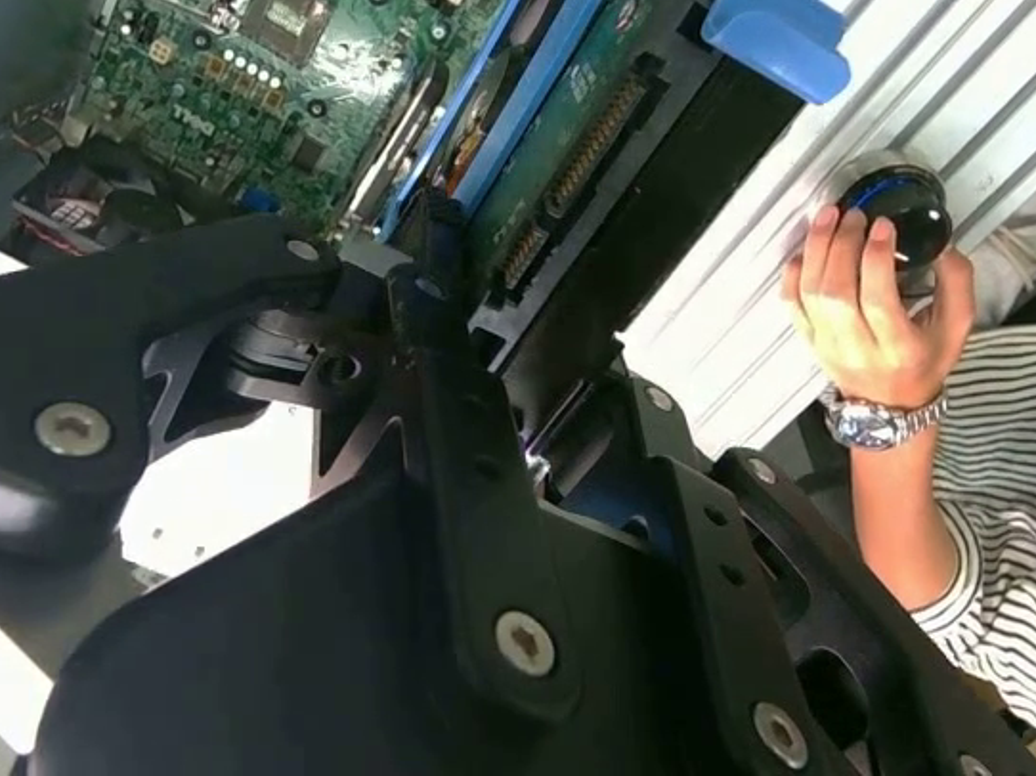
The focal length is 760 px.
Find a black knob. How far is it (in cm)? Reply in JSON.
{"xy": [905, 194], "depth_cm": 43.7}
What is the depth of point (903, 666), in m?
0.088
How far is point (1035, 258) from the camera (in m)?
0.724
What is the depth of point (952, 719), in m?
0.082
